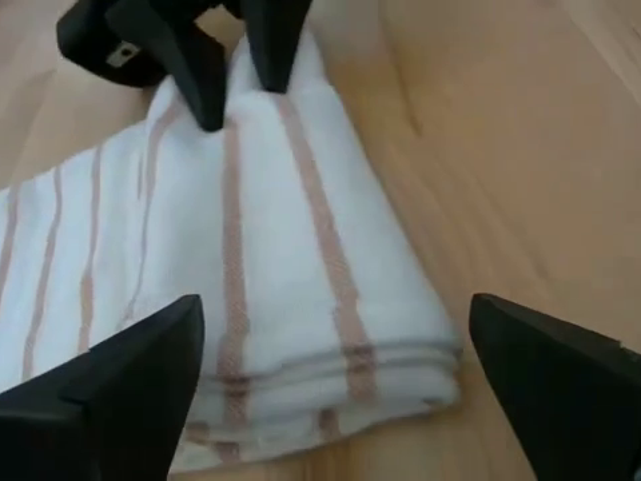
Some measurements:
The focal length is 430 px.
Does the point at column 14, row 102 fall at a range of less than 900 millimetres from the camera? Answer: yes
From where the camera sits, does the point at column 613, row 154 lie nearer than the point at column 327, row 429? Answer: no
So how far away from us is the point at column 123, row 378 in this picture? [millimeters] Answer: about 66 millimetres
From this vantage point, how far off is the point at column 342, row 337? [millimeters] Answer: about 125 millimetres
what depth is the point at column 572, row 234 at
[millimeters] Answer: about 150 millimetres
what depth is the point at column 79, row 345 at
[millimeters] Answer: about 182 millimetres
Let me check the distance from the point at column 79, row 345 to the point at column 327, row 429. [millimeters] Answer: about 119 millimetres
